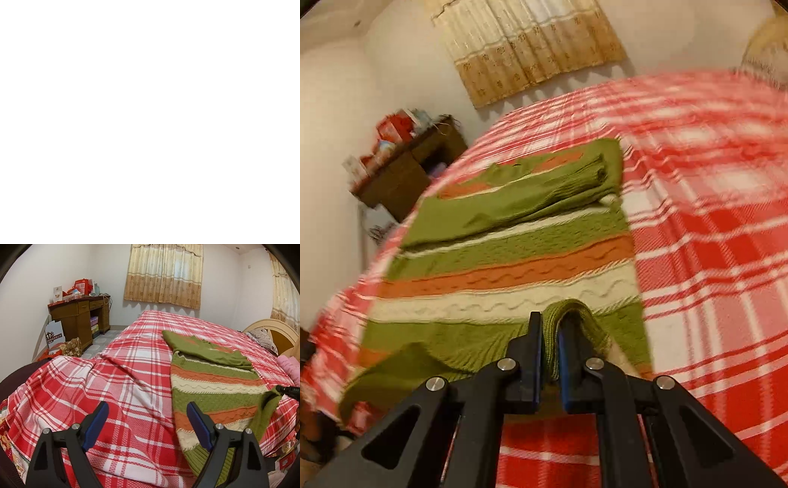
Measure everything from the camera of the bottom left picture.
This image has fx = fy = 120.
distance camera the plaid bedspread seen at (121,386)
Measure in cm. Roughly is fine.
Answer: Around 24 centimeters.
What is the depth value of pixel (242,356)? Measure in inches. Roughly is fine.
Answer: Somewhere near 16 inches.
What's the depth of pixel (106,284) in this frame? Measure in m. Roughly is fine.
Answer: Roughly 1.74 meters from the viewpoint.
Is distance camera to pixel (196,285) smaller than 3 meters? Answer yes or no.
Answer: Yes.
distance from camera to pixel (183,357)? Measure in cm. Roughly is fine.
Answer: I'd estimate 33 centimeters.
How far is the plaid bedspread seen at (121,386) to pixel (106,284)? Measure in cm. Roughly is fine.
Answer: The distance is about 249 centimeters.
